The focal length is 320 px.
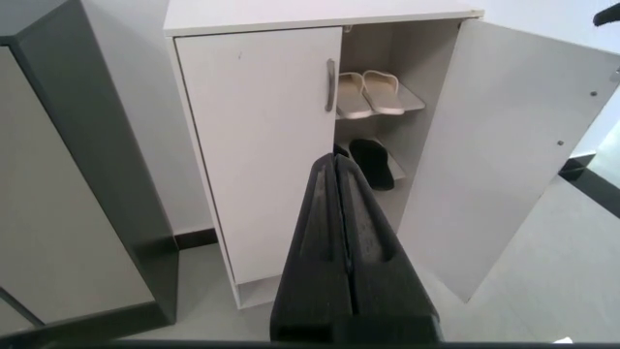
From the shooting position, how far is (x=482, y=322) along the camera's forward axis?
3.126 ft

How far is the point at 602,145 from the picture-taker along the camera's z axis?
145.8 cm

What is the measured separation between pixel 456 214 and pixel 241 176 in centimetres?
50.6

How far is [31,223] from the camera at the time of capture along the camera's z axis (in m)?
0.562

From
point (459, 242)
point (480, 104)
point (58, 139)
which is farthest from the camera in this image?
point (459, 242)

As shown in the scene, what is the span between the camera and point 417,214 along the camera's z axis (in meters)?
0.863

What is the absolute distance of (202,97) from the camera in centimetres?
49.1

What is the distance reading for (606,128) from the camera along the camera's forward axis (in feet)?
4.545

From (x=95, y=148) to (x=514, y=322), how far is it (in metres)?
1.190

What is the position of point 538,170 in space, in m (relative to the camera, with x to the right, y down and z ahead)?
(0.411, -0.019, 0.563)

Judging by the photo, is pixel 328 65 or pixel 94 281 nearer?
pixel 328 65

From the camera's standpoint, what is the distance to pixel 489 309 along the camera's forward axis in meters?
0.980

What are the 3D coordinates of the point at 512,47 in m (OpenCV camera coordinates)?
(0.337, -0.219, 0.517)

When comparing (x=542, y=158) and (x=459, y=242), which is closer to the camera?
(x=542, y=158)

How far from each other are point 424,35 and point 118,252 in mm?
792

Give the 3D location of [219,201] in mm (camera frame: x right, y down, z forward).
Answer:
(-179, 41, 637)

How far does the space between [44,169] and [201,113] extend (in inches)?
10.37

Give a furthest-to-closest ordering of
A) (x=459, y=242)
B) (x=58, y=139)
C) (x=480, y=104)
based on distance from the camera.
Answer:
(x=459, y=242) → (x=480, y=104) → (x=58, y=139)

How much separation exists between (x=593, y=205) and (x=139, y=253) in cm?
167.3

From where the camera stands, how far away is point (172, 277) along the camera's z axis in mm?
957

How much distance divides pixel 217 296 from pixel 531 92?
3.108 feet

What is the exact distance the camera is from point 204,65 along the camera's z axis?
0.461 metres

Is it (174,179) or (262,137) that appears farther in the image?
(174,179)
